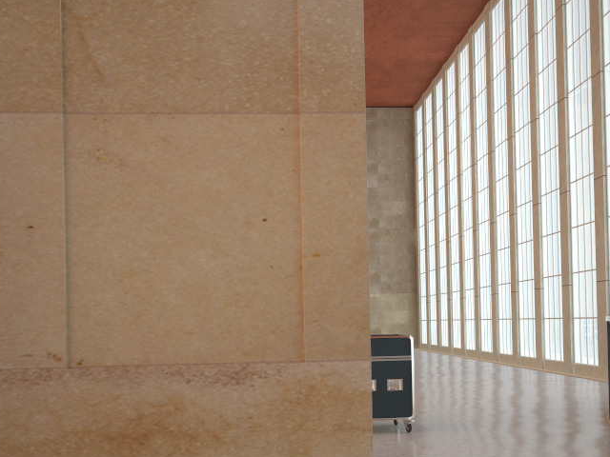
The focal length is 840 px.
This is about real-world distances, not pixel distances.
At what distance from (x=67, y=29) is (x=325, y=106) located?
2186 millimetres

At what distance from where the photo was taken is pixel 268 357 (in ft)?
22.7

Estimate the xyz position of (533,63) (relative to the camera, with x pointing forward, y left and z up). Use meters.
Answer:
(35.47, -9.47, 6.82)

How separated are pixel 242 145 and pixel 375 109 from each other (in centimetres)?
5604

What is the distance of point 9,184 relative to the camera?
22.8ft

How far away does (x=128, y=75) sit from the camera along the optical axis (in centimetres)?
712

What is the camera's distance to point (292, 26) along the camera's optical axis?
724cm

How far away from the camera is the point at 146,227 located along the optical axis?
6.99m

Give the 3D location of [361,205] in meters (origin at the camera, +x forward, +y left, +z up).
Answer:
(7.08, -0.47, 0.19)

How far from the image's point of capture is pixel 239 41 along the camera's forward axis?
720 cm

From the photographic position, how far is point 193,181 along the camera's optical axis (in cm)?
705

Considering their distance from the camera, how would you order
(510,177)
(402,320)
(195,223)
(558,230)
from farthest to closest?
(402,320)
(510,177)
(558,230)
(195,223)

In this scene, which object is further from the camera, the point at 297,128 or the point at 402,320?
the point at 402,320

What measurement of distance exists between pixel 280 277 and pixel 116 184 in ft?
5.04

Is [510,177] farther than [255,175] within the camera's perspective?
Yes

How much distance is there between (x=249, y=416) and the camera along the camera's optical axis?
6.83 metres

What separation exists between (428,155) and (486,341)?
60.5ft

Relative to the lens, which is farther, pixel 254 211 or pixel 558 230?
pixel 558 230

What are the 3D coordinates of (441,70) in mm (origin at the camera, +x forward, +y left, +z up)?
(53267, -8505, 9731)

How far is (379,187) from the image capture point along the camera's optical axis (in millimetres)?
62031

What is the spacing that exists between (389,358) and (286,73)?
6917 millimetres

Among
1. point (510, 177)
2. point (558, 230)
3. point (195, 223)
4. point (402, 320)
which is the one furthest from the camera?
point (402, 320)

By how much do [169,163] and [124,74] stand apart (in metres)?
0.81
